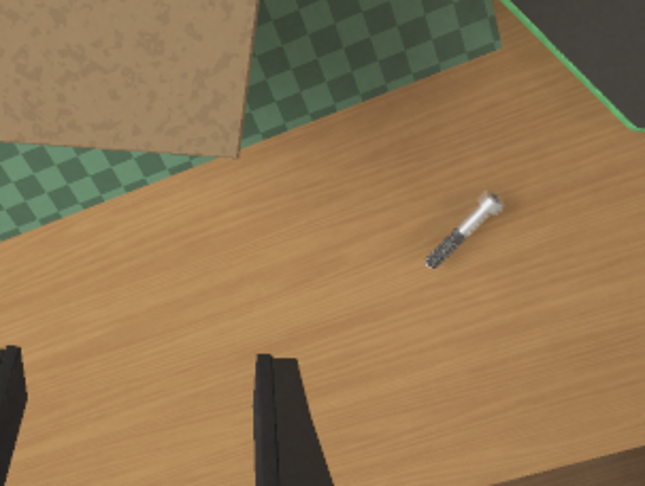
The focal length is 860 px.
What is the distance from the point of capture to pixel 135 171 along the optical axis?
307mm

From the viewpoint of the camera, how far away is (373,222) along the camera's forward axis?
333mm

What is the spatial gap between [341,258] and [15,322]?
13.6cm

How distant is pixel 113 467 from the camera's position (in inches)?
15.81

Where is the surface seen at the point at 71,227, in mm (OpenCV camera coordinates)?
(-95, -6, 318)

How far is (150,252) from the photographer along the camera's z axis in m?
0.329

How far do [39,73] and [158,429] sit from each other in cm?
23.3

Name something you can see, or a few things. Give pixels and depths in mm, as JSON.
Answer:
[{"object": "bolt", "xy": [467, 227], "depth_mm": 331}]

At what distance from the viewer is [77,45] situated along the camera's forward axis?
0.624ft

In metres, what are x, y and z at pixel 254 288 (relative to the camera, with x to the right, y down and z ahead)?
(-0.027, 0.018, 0.346)

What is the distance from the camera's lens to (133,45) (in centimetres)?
19.2

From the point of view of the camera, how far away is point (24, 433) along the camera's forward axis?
0.381m

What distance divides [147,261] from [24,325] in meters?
0.063

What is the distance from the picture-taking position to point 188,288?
0.342 meters
